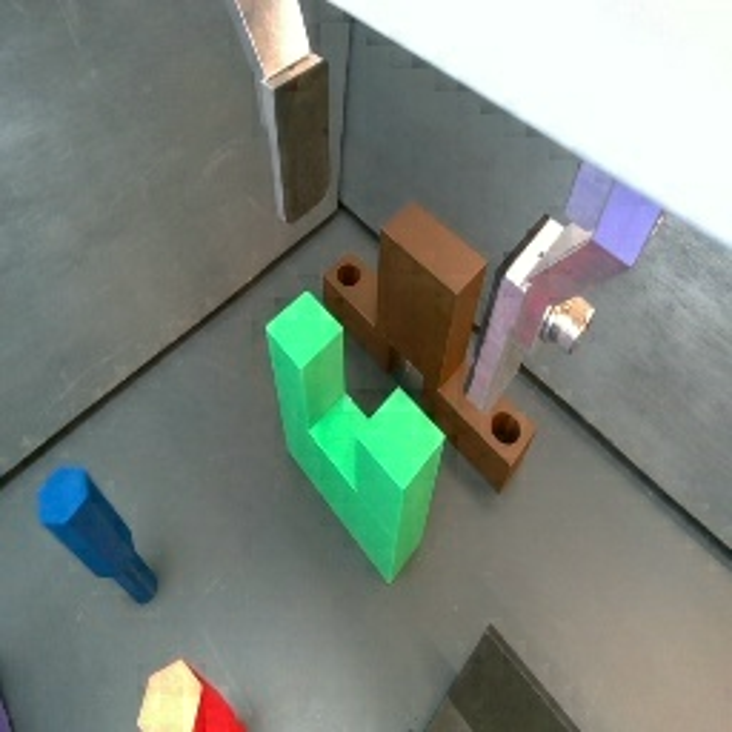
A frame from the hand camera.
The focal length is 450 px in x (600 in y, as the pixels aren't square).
The spot at 107,550 and the spot at 278,253: which is further from the camera? Answer: It's the spot at 278,253.
I'm wondering how far the spot at 693,621 is from the spot at 538,172. Answer: Roughly 235 millimetres.
For this image, determine the depth of the spot at 693,621. Answer: Somewhere near 266 millimetres.
What distance separates the spot at 30,218 from the camera? Answer: Somewhere near 293 millimetres.
